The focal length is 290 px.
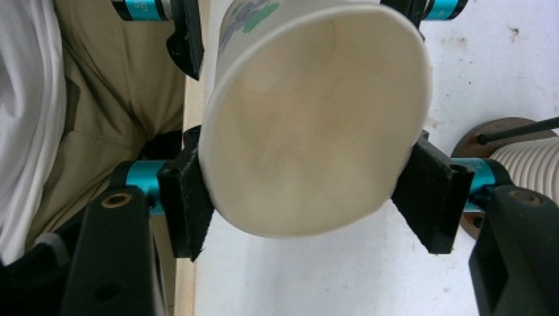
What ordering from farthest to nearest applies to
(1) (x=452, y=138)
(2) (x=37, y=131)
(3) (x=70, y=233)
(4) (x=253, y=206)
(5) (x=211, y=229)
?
(2) (x=37, y=131)
(1) (x=452, y=138)
(5) (x=211, y=229)
(4) (x=253, y=206)
(3) (x=70, y=233)

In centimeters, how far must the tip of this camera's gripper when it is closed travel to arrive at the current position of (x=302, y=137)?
1.8

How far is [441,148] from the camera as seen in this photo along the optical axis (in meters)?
0.230

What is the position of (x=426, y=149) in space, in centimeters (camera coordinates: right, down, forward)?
(4.3, -0.2, 8.4)

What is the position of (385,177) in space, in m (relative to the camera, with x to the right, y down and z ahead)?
(0.037, 0.007, 0.098)

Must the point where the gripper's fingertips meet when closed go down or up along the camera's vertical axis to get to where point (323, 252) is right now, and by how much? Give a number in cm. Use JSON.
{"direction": "down", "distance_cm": 6.5}

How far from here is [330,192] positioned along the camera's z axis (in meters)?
0.107

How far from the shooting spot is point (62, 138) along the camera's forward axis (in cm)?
28.0

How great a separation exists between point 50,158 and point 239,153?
0.255 m

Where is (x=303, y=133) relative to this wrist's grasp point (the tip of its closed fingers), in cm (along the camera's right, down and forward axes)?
(0.2, -1.7, 1.1)

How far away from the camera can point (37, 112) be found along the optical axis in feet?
0.836

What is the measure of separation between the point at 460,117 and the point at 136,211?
0.828 ft

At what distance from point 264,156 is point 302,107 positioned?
33mm

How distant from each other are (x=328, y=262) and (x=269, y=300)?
0.171 ft

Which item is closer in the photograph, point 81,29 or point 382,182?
point 382,182

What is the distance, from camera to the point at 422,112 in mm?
87

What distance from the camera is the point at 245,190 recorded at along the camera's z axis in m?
0.098

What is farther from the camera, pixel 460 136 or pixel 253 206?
pixel 460 136

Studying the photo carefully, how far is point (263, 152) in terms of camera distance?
114 mm

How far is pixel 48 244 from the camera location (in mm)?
62

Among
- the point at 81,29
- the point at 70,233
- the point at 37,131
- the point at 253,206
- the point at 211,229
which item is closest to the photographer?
the point at 70,233

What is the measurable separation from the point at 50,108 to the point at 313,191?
281 mm

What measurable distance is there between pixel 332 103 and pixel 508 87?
0.212m

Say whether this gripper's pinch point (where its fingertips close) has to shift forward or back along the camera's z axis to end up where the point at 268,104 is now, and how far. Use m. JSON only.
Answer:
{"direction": "forward", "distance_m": 0.022}

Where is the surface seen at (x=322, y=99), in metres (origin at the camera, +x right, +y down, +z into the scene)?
(0.019, -0.025, 0.125)

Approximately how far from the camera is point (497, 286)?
6.0 cm

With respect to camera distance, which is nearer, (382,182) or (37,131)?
(382,182)
